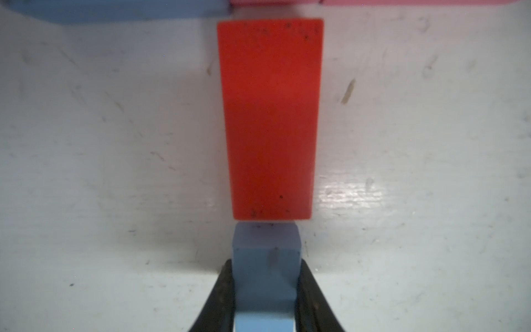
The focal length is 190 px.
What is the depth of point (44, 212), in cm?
7.7
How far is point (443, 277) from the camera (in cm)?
8.6
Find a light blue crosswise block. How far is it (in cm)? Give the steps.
Position in the image: (273, 282)
Opposite edges: (233, 276), (298, 278)
Span in the image = sqrt((298 - 233)^2 + (278 - 276)^2) = 65 px
Real span ≈ 2.6 cm
Depth = focal length * real span / span in the image = 190 * 2.6 / 65 = 7.6 cm
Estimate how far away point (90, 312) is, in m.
0.099
